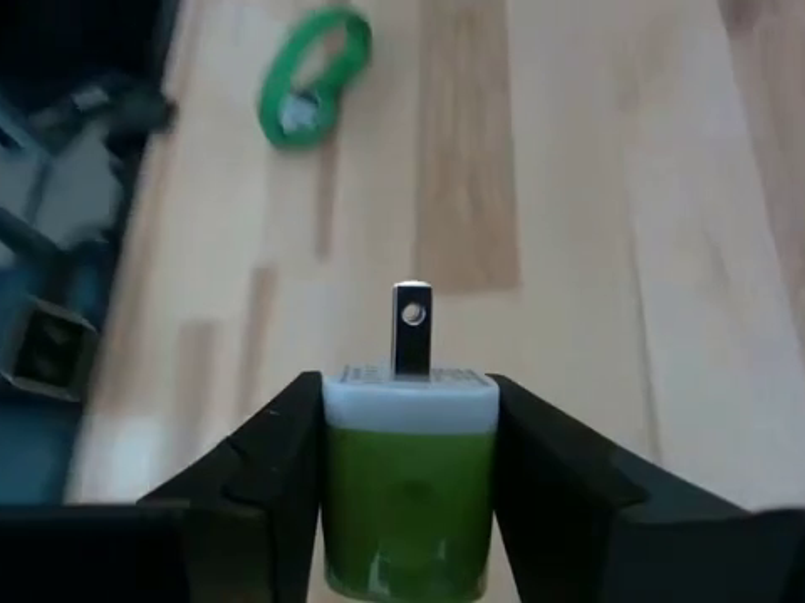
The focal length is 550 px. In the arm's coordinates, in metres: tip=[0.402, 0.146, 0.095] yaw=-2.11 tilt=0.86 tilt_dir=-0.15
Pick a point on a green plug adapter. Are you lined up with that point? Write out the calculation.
Green plug adapter: pixel (405, 488)
Going straight down, the gripper lands at: (401, 395)
Offset right in the picture ≈ 0.006 m
Offset up in the picture ≈ -0.020 m
Picture right, in the arm's axes = (cos(yaw), sin(yaw)) = (cos(-2.11), sin(-2.11)) = (-0.513, -0.858)
Picture up, in the arm's axes = (-sin(yaw), cos(yaw)) = (0.858, -0.513)
Move = offset right * picture right + offset up * picture up = 0.006 * (-0.513, -0.858) + (-0.020) * (0.858, -0.513) = (-0.020, 0.005) m
Goal = tip + move = (0.402, 0.146) + (-0.020, 0.005) = (0.382, 0.151) m
Length of the move = sqrt((-0.020)^2 + 0.005^2) = 0.021 m
Lined up (within 0.02 m)? 0.021 >= 0.02, so no
